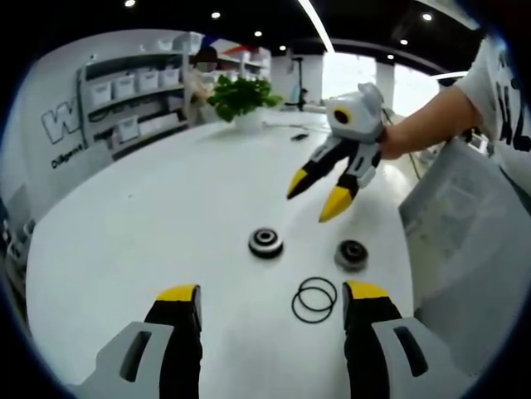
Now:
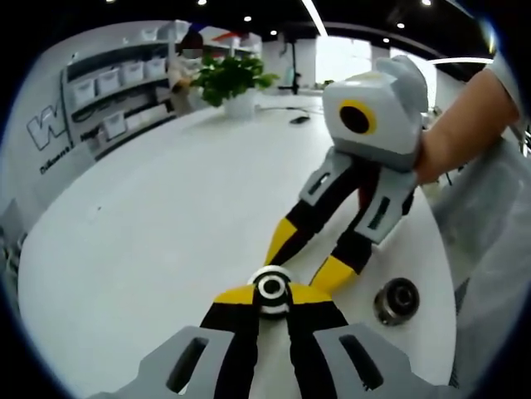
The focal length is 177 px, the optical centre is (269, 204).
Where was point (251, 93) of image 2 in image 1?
[260, 111]
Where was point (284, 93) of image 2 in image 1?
[290, 109]
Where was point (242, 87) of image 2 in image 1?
[252, 106]
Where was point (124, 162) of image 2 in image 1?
[147, 163]
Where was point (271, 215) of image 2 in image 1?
[269, 203]
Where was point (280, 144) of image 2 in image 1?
[281, 156]
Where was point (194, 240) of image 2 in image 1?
[216, 216]
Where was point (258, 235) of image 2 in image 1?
[259, 214]
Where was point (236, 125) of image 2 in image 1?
[245, 140]
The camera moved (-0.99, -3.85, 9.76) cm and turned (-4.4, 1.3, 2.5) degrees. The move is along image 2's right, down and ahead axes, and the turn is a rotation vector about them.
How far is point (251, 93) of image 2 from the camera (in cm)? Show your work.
Same point in image 1: (260, 111)
Lens distortion: too large to triangulate
Depth by eye ≈ 62.8 cm
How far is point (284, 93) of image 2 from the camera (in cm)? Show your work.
Same point in image 1: (290, 109)
Lens distortion: too large to triangulate
Depth by eye ≈ 186.1 cm
